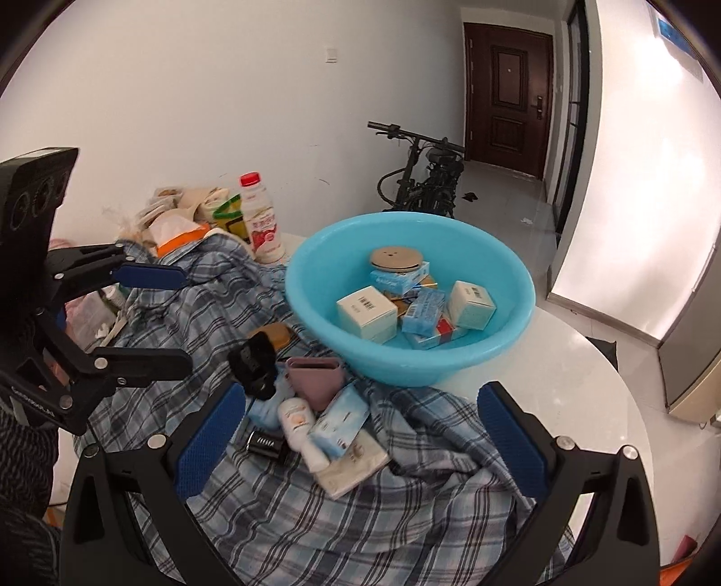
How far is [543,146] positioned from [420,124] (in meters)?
2.150

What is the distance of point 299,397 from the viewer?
1.055ft

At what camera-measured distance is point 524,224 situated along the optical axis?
209.6 centimetres

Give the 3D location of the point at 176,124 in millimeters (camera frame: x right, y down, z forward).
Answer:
(-567, -554, 585)

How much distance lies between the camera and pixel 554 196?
7.705ft

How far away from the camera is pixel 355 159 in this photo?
1466 mm

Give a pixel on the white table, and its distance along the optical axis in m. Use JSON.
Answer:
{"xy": [563, 388], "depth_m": 0.304}

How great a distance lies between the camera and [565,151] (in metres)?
1.928

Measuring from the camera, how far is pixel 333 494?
0.225 meters

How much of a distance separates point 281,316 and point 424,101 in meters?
2.419

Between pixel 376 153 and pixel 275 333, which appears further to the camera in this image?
pixel 376 153

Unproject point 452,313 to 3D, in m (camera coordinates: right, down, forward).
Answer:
(0.131, 0.016, 0.373)

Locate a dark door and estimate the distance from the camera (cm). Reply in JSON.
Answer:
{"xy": [507, 99], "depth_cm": 254.3}

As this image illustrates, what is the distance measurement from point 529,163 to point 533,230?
5.979ft

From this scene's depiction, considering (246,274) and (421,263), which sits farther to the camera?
(246,274)

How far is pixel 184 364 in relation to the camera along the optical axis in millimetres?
115

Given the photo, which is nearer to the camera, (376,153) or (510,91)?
(376,153)

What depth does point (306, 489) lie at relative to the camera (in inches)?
9.77

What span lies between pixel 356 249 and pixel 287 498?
365 mm

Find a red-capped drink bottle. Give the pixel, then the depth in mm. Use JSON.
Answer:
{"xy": [264, 221], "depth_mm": 505}
